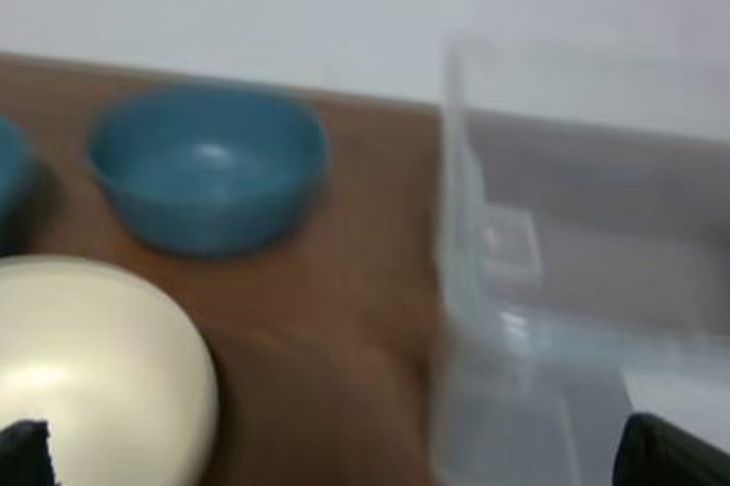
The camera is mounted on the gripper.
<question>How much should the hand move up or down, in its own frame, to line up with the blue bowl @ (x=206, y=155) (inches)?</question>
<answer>It's 3.2 inches down.</answer>
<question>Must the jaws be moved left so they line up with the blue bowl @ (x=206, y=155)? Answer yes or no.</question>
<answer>yes</answer>
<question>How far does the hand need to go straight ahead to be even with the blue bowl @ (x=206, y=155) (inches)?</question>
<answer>Around 15.8 inches forward.</answer>
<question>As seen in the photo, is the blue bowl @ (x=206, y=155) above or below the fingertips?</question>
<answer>The blue bowl @ (x=206, y=155) appears above the fingertips in the photo.</answer>
